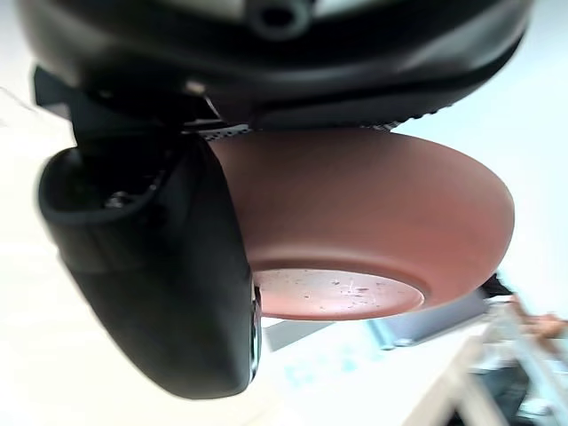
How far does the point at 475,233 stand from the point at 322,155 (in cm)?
5.6

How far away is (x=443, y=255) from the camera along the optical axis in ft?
0.276

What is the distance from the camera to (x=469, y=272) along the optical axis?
0.091m

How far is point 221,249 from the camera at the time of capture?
6.2 centimetres

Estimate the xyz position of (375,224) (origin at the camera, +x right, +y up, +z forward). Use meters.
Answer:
(0.025, -0.002, 0.076)

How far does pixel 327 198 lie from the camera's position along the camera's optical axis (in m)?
0.074

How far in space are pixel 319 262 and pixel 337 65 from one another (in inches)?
1.98

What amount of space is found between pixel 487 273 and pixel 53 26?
5.10 inches

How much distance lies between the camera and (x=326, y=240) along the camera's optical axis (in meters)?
0.075

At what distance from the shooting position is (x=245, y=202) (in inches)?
2.87

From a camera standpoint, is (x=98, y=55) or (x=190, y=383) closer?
(x=98, y=55)

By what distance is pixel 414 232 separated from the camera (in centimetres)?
7.9

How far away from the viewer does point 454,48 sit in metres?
0.045

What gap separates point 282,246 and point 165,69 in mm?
48

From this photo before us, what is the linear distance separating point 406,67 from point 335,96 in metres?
0.013

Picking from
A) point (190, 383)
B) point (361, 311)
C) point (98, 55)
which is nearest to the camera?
point (98, 55)

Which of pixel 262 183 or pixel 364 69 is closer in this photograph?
pixel 364 69

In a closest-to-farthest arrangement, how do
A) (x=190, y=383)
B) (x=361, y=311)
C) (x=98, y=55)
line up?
(x=98, y=55) → (x=190, y=383) → (x=361, y=311)

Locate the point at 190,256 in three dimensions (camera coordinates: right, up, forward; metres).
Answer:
(-0.020, -0.008, 0.054)

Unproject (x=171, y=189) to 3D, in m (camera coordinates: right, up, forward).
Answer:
(-0.021, 0.005, 0.050)

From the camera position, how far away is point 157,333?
60mm

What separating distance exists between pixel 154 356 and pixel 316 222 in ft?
0.168
